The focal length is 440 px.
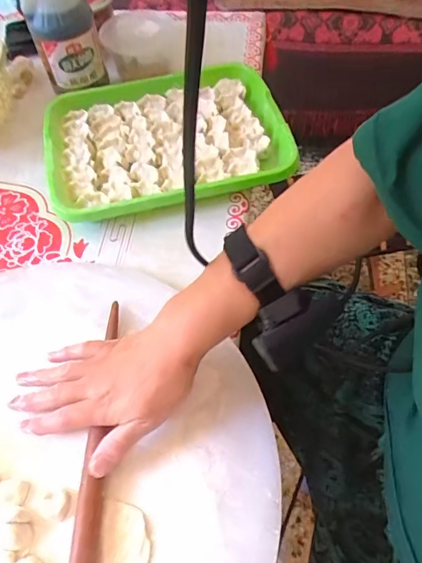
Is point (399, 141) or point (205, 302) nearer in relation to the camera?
point (399, 141)

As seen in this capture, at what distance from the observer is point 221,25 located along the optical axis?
0.78m

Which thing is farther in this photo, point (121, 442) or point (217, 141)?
point (217, 141)

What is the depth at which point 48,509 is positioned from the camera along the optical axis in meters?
0.35

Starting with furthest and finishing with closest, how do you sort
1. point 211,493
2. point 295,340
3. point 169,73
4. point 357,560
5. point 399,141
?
point 169,73 → point 357,560 → point 211,493 → point 295,340 → point 399,141

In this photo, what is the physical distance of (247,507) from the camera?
1.170 ft

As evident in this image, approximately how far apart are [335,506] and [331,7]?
1.17 meters

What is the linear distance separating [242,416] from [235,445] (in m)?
0.03

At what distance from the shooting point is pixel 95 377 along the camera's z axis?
1.244 feet

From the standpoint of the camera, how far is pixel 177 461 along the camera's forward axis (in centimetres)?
37.6

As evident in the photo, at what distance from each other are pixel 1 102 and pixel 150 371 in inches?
20.22

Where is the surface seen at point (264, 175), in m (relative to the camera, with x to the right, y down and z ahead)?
(0.065, -0.130, 0.532)

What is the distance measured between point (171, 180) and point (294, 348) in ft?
1.01

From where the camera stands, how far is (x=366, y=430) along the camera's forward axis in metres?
0.47

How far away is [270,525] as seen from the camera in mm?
348

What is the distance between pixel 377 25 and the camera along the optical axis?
3.567 feet

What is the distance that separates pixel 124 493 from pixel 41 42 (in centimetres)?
55.9

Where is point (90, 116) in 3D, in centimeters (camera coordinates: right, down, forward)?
(-17.4, -23.8, 62.9)

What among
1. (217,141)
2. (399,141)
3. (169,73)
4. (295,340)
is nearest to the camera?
(399,141)

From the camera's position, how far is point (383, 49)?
1.12 metres

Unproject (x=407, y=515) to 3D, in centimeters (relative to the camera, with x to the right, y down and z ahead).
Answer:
(16.0, 19.1, 35.4)

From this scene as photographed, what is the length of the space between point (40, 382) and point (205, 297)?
18.3cm

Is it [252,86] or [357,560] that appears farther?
[252,86]
